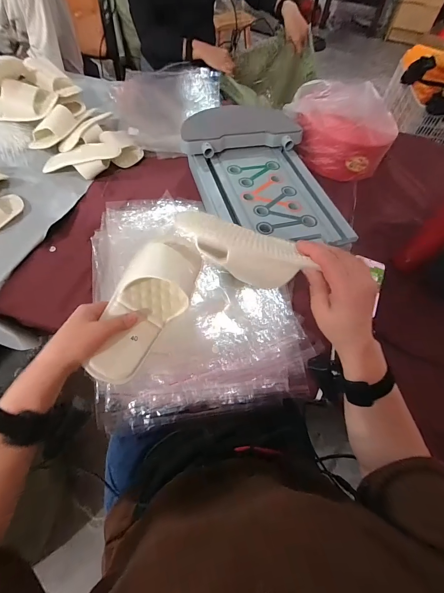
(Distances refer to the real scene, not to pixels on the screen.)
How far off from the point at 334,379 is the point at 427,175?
0.888 metres

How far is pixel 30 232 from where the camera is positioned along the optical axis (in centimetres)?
66.8

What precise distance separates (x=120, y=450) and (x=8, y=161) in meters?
0.861

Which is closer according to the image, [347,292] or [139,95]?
[347,292]

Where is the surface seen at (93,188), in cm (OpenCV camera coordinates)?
(-36.0, -30.2, 77.1)

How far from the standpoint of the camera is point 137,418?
463 mm

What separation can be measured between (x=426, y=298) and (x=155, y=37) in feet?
4.572

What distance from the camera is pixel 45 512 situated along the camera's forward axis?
858 millimetres

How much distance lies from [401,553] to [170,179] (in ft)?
2.864

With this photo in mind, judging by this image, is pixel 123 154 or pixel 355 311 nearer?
pixel 355 311

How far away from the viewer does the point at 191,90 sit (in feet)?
3.313

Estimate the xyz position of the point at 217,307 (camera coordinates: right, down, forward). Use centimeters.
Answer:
(-0.9, 2.1, 54.6)

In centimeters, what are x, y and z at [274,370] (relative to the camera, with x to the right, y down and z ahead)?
(9.2, 13.1, 48.4)

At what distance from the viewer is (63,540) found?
895 mm

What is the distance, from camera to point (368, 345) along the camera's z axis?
0.322m

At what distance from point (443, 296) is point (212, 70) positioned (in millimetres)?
1125

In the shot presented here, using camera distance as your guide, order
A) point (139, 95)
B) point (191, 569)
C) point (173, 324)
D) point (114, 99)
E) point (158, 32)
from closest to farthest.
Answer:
point (191, 569)
point (173, 324)
point (139, 95)
point (114, 99)
point (158, 32)

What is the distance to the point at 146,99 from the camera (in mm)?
906

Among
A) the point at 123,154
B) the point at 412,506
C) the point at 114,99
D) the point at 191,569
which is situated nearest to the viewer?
the point at 191,569

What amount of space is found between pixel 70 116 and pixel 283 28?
885mm

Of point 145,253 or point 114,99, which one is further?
point 114,99

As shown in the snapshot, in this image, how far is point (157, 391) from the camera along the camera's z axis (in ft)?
1.512

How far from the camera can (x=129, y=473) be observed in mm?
512
